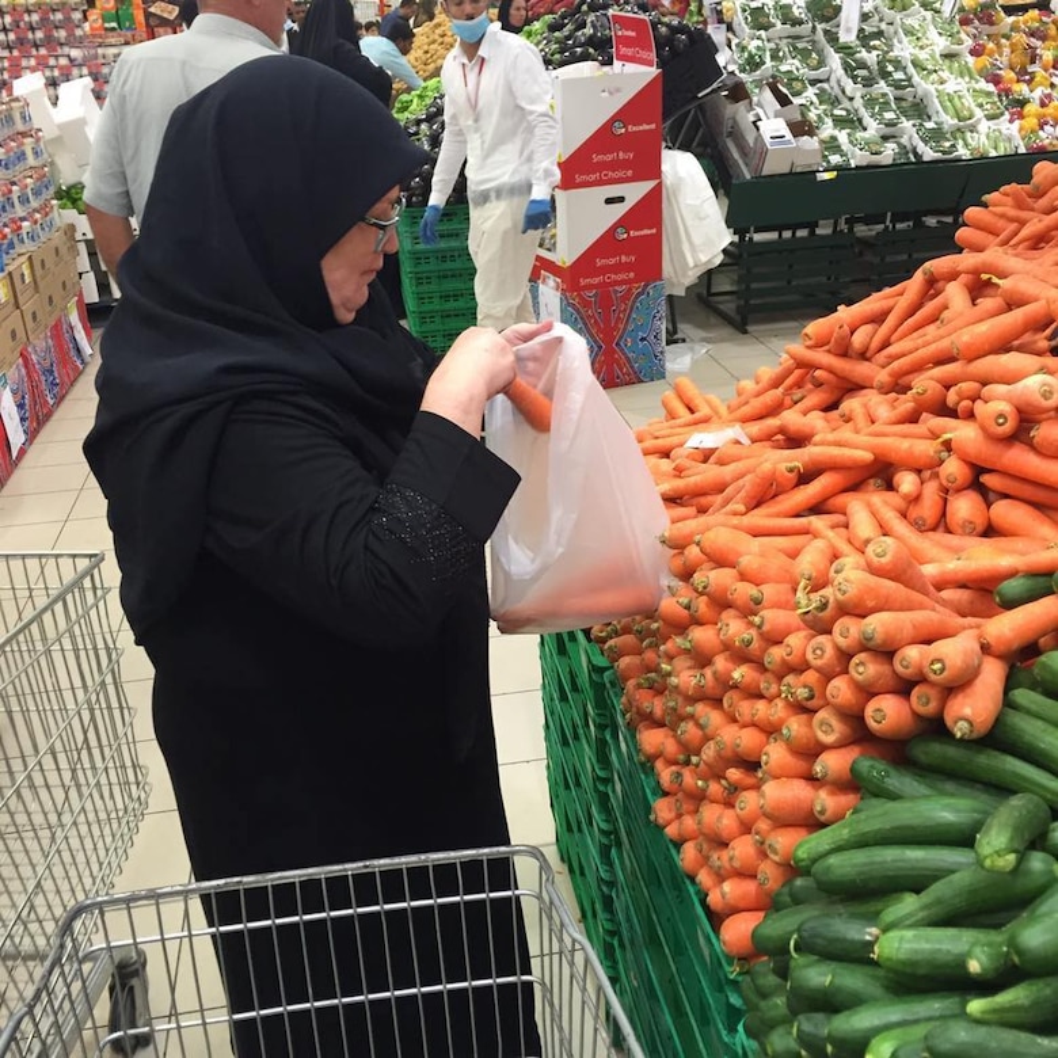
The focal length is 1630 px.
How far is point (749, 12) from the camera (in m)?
5.59
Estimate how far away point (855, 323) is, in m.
2.15
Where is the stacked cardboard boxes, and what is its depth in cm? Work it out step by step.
Pixel: (609, 223)
Edges: (604, 68), (612, 385)
Apparent size = sqrt((612 - 604)^2 + (385 - 68)^2) = 317 px
True size ≈ 88.6 cm
Depth = focal length * true size / apparent size = 1630 * 88.6 / 317 = 455.6 cm
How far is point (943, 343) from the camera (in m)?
1.92
